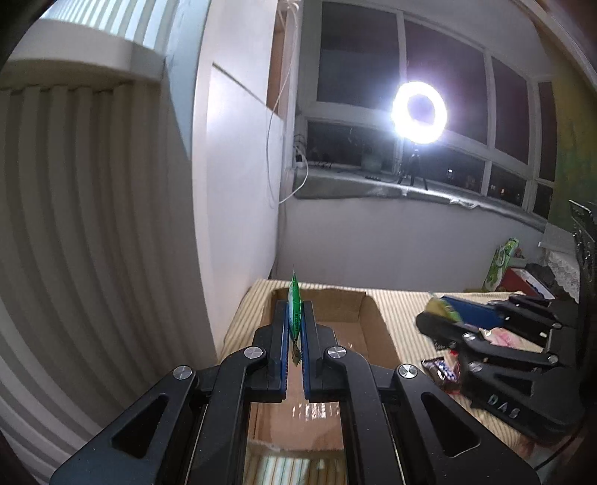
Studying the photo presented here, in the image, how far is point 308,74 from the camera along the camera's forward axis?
4.014 ft

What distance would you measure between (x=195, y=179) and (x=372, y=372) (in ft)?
0.688

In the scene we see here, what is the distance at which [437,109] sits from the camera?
70.4cm

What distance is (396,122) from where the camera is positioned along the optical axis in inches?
30.59

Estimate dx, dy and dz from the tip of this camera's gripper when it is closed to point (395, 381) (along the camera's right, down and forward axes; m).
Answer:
(0.034, 0.010, -0.068)

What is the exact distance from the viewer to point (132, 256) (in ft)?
0.787

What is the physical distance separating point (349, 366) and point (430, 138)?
1017 millimetres

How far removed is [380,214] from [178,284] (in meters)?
0.772

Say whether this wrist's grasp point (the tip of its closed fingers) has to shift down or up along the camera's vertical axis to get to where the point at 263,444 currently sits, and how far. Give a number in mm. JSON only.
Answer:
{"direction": "down", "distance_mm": 138}

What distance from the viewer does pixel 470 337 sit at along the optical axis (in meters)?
0.095

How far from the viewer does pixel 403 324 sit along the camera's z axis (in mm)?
381

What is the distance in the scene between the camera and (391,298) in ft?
1.494

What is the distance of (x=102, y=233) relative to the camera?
0.692ft

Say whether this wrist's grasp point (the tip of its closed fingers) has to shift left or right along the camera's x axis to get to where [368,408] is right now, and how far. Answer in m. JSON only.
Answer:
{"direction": "right", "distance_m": 0.021}

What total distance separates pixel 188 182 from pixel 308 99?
1.459 meters

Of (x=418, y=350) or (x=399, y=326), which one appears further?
(x=399, y=326)

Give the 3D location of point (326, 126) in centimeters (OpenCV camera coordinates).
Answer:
(22.0, -82.8, 140.1)

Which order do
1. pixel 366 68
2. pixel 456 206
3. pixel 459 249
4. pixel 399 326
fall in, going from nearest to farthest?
pixel 399 326, pixel 456 206, pixel 459 249, pixel 366 68

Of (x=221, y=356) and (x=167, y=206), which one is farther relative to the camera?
(x=221, y=356)

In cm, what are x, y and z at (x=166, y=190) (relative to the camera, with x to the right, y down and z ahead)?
(-12.8, -5.8, 20.0)

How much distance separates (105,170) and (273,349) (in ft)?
0.909

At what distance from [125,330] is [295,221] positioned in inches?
27.83

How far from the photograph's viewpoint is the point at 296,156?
114.8cm

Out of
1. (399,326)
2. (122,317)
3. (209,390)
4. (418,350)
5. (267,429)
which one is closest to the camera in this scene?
(209,390)

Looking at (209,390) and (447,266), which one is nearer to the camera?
(209,390)

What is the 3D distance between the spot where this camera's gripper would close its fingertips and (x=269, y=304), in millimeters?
227

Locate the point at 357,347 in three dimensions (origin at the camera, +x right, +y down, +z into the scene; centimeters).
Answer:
(9.8, 15.4, 32.5)
